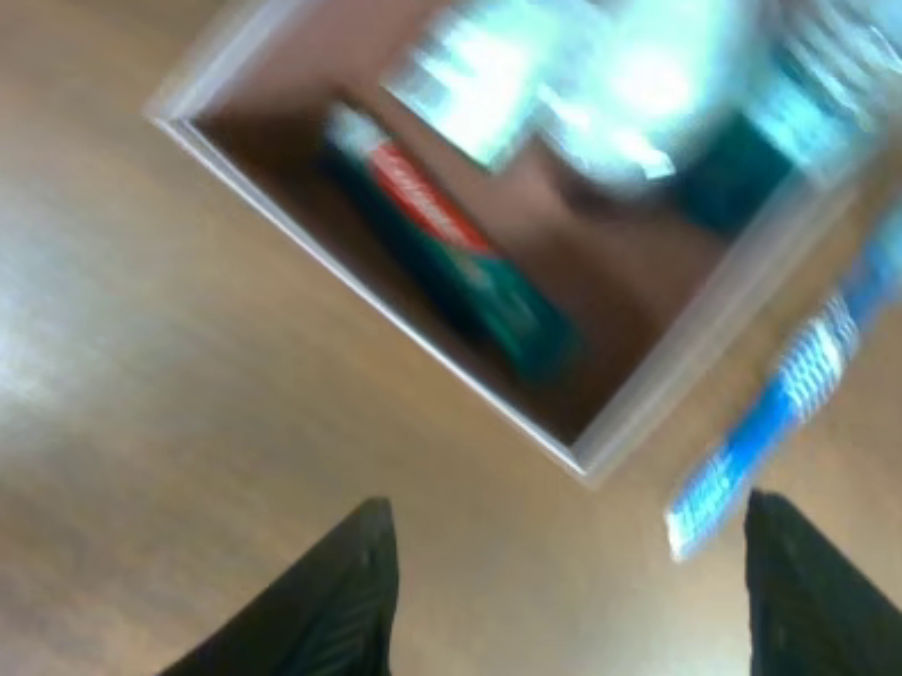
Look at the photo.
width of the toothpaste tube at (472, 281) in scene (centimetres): 4
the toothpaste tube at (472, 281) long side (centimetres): 15
